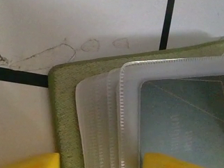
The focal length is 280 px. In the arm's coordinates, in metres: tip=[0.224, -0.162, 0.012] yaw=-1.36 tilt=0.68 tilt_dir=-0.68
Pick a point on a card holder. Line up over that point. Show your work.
Card holder: pixel (62, 119)
Going straight down, the gripper lands at: (101, 165)
Error right in the picture ≈ -0.012 m
Error up in the picture ≈ 0.017 m
Picture right, in the arm's axes = (cos(yaw), sin(yaw)) = (cos(-1.36), sin(-1.36)) = (0.209, -0.978)
Picture up, in the arm's axes = (-sin(yaw), cos(yaw)) = (0.978, 0.209)
Move = error right × picture right + error up × picture up = -0.012 × (0.209, -0.978) + 0.017 × (0.978, 0.209) = (0.014, 0.015) m
Goal = tip + move = (0.224, -0.162) + (0.014, 0.015) = (0.238, -0.147) m
Distance to move = √(0.014² + 0.015²) = 0.021 m
Lined up before moving (within 0.02 m)? 0.021 ≥ 0.02, so no
